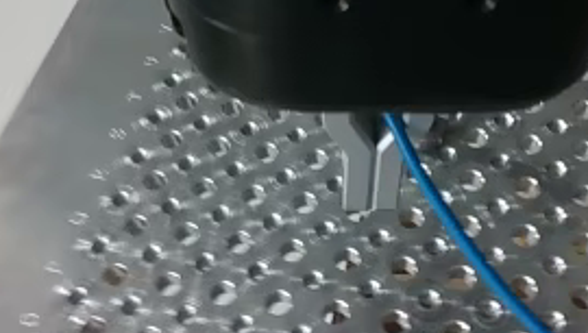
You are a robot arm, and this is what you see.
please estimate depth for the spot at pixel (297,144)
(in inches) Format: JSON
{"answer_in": 10.4}
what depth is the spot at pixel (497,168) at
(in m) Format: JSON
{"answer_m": 0.248}
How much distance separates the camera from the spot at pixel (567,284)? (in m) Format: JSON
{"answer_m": 0.220}
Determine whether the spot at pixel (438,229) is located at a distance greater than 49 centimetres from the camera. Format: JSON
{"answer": false}
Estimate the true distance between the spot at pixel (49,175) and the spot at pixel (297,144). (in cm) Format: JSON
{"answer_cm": 9.9}
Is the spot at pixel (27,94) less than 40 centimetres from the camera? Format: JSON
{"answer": true}
